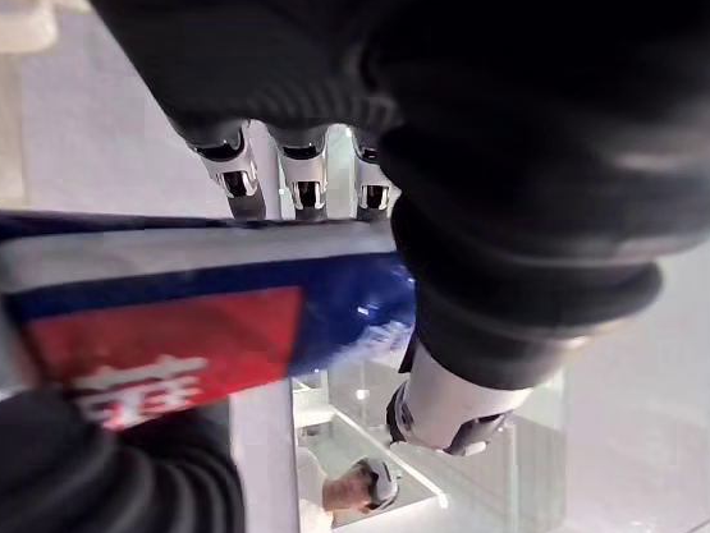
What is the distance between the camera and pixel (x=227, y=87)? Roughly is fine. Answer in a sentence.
It's roughly 8 centimetres from the lens.

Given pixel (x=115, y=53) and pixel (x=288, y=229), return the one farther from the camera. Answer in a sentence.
Pixel (x=115, y=53) is further away.

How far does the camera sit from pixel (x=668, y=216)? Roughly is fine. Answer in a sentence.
It's about 6 centimetres away.

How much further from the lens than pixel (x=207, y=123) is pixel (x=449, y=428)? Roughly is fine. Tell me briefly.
Approximately 3 centimetres.

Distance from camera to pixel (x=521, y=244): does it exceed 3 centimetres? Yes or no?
Yes.

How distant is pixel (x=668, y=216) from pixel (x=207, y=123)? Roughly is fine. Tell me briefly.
Close to 10 centimetres.

